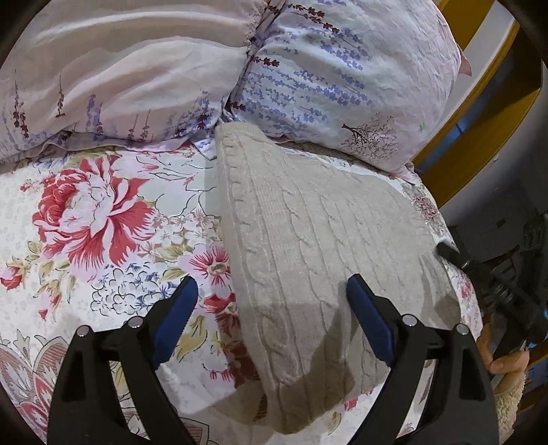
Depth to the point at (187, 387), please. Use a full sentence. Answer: The point at (187, 387) is at a depth of 8.8 centimeters.
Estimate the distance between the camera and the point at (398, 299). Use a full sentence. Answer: The point at (398, 299) sits 14.2 centimeters from the camera.
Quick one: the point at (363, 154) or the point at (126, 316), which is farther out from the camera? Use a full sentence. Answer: From the camera's viewpoint, the farther of the point at (126, 316) and the point at (363, 154) is the point at (363, 154).
